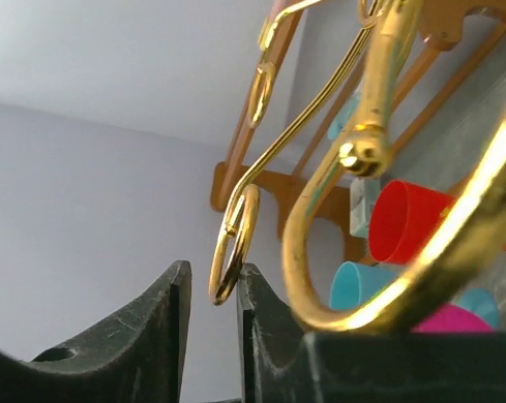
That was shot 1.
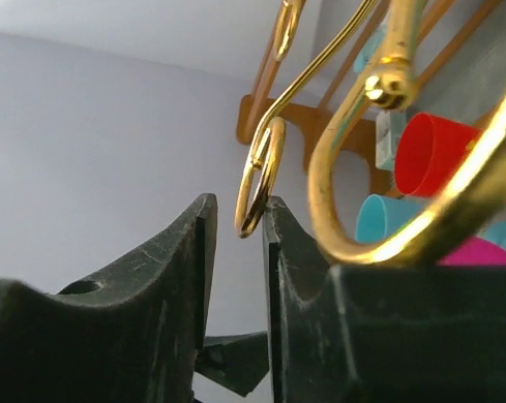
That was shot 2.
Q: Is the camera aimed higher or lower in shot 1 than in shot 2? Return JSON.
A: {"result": "higher"}
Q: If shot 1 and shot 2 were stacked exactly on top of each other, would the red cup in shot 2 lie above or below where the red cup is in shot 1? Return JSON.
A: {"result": "above"}
